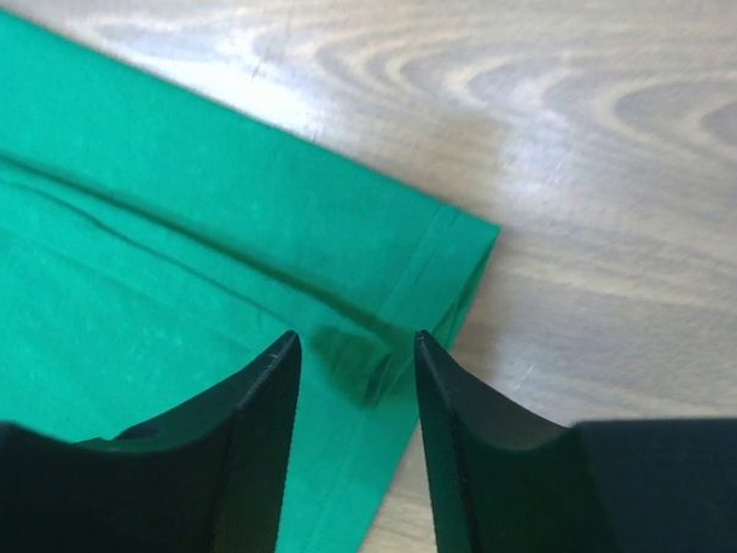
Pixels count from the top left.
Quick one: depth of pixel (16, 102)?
Roughly 0.174m.
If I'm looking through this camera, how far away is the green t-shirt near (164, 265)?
Roughly 0.177m.
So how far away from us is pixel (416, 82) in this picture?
Roughly 0.152m.
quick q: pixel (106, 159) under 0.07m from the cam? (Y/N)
N.
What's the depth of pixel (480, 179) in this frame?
Roughly 0.154m.
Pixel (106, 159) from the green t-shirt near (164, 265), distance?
Roughly 0.043m.
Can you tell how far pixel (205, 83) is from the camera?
Roughly 0.163m.
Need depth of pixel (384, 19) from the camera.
Roughly 0.149m.
